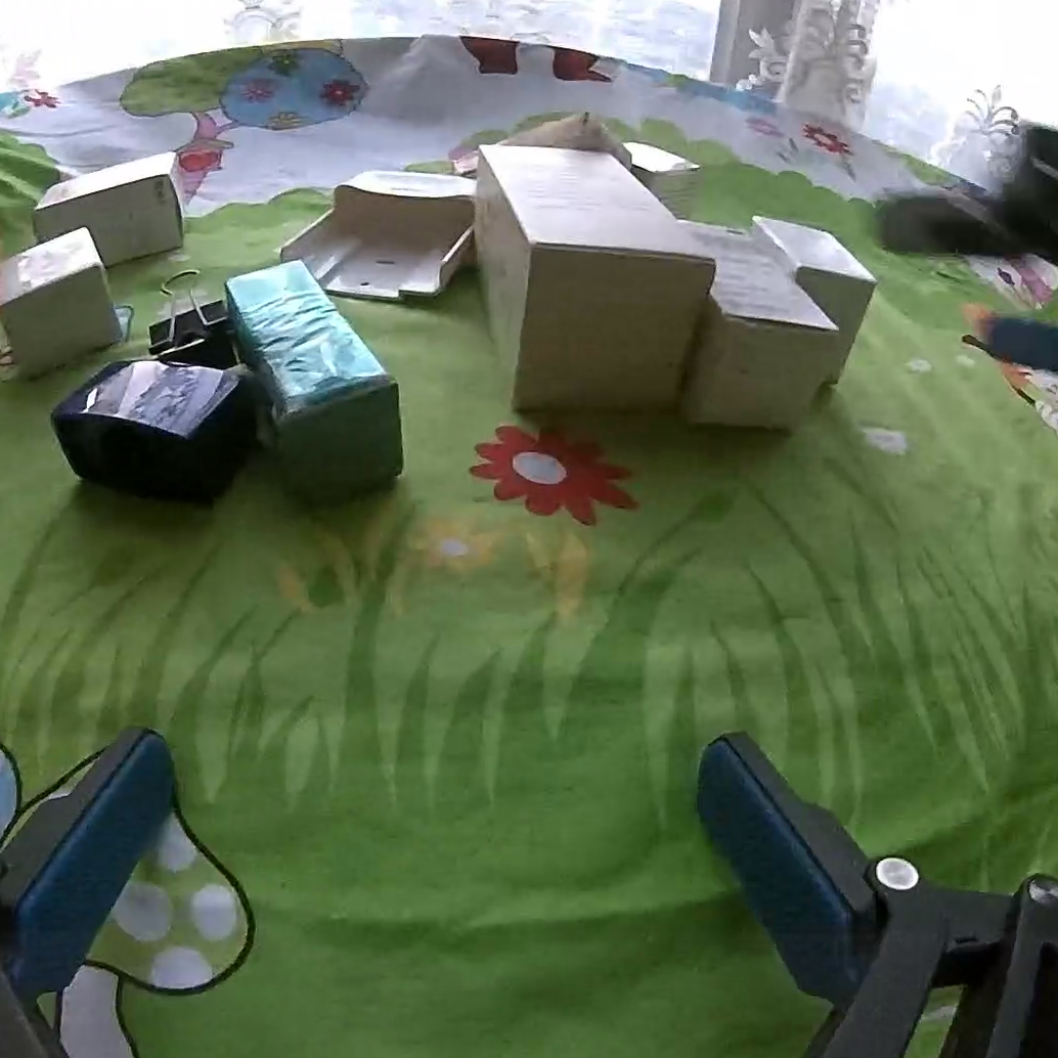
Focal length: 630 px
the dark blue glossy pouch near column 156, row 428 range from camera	137 millimetres
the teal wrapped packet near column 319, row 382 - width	28 millimetres
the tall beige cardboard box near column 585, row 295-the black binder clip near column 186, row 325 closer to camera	The tall beige cardboard box
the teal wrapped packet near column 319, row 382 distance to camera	135 millimetres
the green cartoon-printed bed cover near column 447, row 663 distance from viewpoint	127 millimetres
